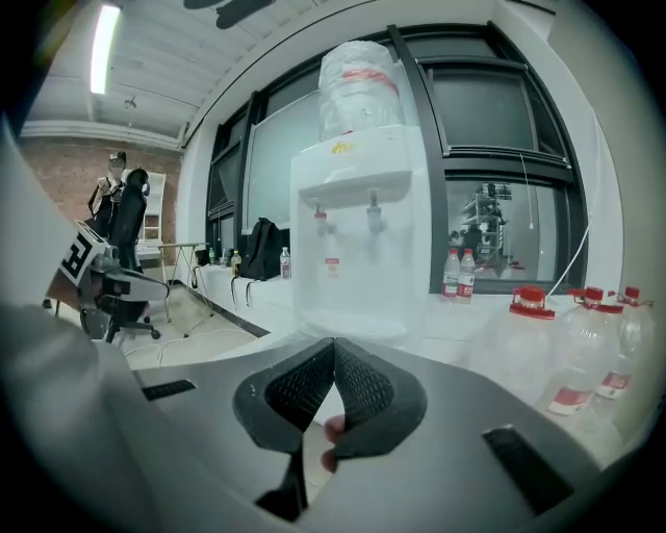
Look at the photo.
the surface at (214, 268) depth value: 1510 mm
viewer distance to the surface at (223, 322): 1156 mm
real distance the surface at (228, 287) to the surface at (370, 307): 1211 mm
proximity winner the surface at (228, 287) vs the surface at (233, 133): the surface at (228, 287)
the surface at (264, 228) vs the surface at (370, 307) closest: the surface at (370, 307)
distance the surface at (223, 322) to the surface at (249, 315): 420 mm
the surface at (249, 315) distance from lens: 999 mm
